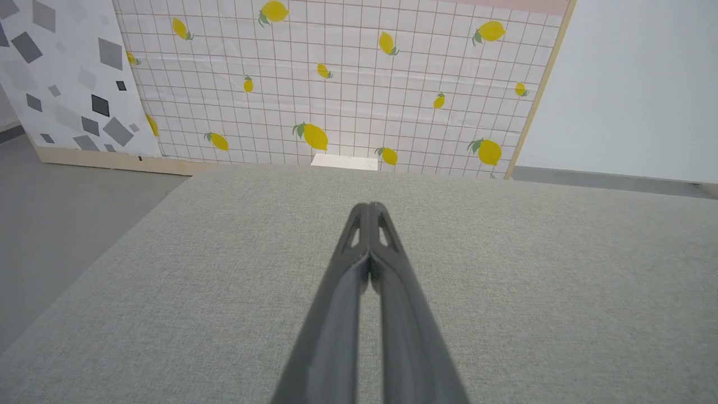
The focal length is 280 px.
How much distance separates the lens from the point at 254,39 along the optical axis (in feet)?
2.494

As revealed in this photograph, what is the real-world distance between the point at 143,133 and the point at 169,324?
39.21 inches

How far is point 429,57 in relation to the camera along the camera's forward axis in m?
0.765

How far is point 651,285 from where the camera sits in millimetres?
251

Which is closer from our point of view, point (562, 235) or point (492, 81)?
point (562, 235)

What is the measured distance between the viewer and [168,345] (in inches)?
7.59

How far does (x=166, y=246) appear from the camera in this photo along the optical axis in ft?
0.921

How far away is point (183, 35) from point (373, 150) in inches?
25.61

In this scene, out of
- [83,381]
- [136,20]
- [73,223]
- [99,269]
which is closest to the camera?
[83,381]

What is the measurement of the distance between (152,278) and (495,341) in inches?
11.73

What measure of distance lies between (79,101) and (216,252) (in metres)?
1.075

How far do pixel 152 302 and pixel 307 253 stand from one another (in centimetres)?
13.5

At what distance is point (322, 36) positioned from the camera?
749 millimetres

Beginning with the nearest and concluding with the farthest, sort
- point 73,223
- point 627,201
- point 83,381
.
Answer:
point 83,381, point 627,201, point 73,223

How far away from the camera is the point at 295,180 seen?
394 millimetres

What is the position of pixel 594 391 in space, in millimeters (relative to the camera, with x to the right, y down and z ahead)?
(163, 139, 175)

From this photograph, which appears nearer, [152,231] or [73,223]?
[152,231]

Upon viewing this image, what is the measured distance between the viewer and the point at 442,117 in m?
0.855

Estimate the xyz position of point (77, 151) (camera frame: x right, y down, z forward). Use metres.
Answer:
(-1.077, -0.146, 1.000)

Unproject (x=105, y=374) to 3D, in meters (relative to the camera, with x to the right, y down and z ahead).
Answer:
(-0.174, 0.128, 0.176)

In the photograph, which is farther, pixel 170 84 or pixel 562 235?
pixel 170 84

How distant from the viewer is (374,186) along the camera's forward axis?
0.387 metres

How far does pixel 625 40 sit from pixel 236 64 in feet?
4.118
